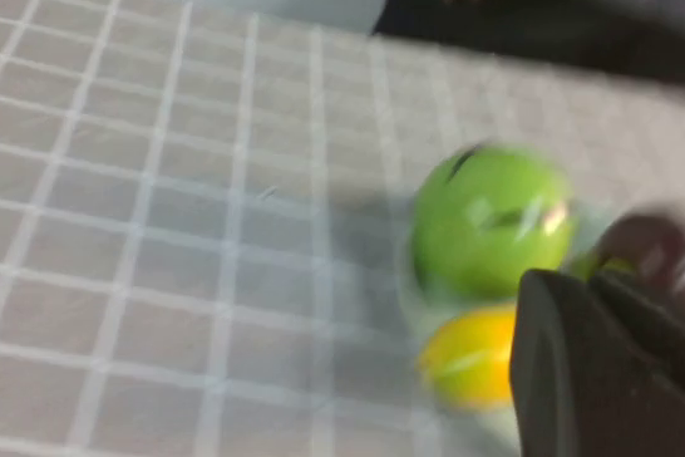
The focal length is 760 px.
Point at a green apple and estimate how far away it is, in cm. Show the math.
Location: (492, 219)
Edge pixels: (414, 213), (572, 231)
Size in pixels = sqrt((572 - 414)^2 + (231 - 213)^2) = 159 px
Physical size: about 7.8 cm
Distance = focal length * physical size / size in pixels = 760 * 7.8 / 159 = 37.3 cm
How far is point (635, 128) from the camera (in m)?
0.60
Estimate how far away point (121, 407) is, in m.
0.31
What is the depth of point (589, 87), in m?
0.64
